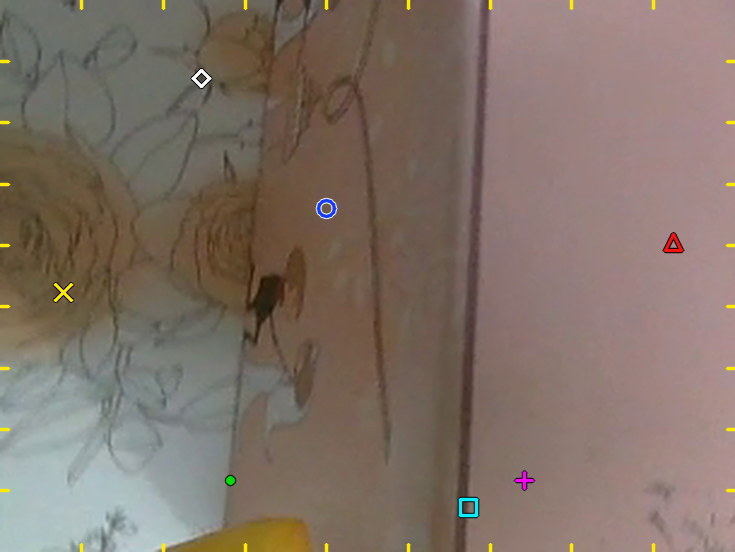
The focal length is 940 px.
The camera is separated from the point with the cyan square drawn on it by 112 millimetres.
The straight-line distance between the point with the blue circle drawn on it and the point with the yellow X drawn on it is 53 millimetres.
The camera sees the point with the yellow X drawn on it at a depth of 179 millimetres.
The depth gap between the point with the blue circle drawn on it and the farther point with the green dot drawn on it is 24 millimetres.
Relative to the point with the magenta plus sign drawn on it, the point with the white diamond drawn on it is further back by 79 millimetres.
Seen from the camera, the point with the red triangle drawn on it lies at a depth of 130 millimetres.
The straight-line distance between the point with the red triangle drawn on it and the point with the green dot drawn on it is 95 millimetres.
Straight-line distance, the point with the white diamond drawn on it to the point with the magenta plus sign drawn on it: 114 millimetres.
